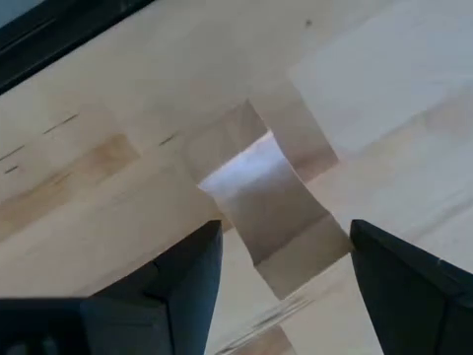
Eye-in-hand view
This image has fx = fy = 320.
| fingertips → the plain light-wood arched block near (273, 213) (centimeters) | 1 |
